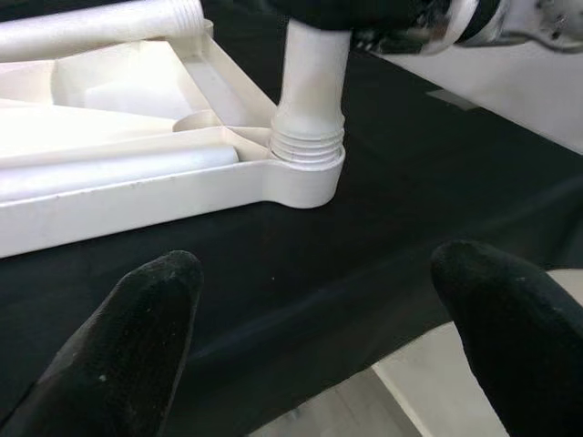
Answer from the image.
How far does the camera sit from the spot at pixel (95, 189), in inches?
7
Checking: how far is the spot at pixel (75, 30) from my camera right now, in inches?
13
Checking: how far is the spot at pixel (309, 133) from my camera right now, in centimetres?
21
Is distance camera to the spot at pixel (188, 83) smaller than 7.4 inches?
No.
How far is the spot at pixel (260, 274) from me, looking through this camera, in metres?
0.20
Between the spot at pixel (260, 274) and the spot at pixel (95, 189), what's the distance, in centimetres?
9
